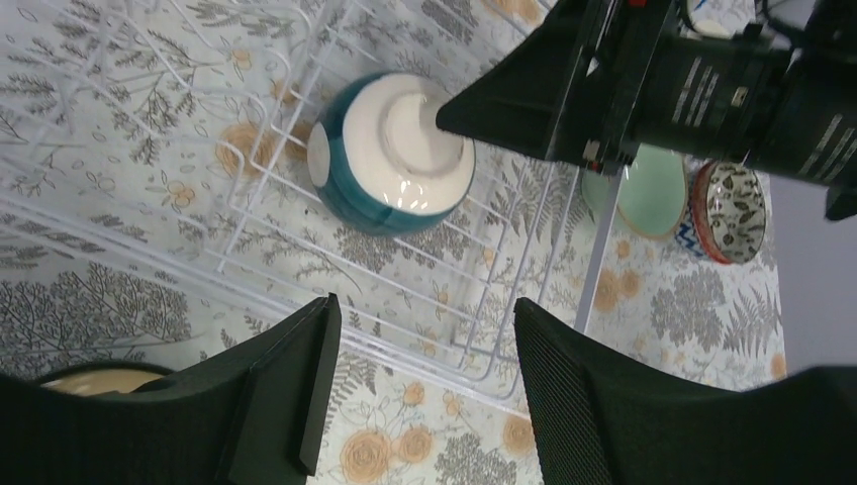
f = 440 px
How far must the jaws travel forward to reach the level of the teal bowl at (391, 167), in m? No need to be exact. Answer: ~0.12m.
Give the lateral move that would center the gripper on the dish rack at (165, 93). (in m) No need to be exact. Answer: 0.17m left.
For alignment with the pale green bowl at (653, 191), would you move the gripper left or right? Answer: Right.
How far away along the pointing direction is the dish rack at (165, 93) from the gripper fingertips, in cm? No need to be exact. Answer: ~18cm.
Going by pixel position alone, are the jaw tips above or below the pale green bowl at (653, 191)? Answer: Below.
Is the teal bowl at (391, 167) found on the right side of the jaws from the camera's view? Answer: No.
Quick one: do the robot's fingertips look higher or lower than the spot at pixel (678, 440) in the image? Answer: Higher.
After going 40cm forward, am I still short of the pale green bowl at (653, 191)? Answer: No.
